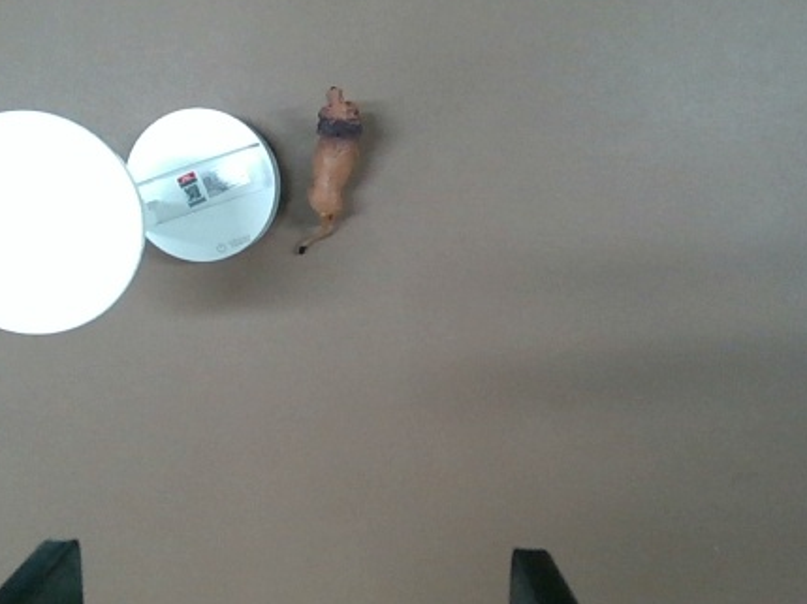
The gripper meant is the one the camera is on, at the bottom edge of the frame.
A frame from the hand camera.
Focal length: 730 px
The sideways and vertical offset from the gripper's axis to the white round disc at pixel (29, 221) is 15.4cm to the left and 9.2cm up.
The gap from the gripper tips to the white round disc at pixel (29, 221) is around 28.8cm.
